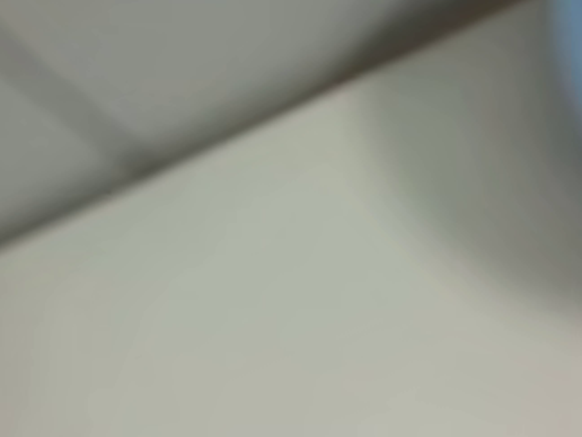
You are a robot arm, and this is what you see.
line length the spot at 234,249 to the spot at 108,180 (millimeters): 65
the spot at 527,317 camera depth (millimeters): 413
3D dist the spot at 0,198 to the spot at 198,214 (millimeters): 84
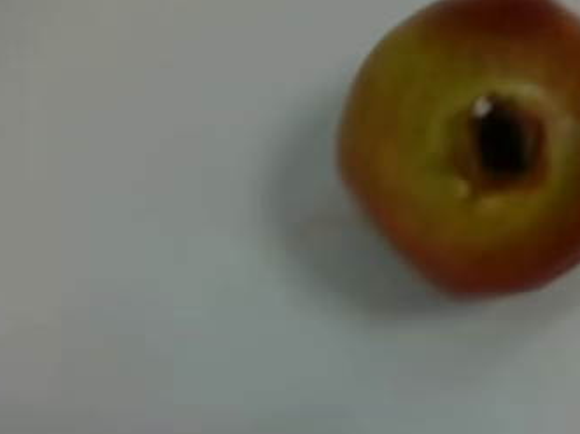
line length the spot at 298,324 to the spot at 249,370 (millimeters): 21
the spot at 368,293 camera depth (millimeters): 330
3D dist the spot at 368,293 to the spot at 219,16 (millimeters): 112
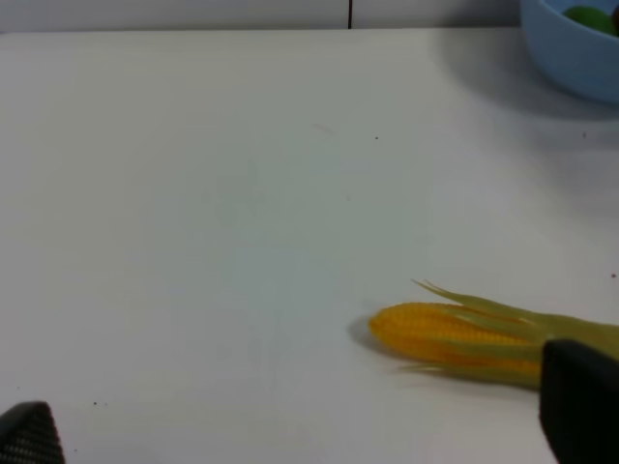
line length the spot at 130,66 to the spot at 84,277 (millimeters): 281
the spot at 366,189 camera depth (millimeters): 530
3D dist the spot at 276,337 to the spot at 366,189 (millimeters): 170
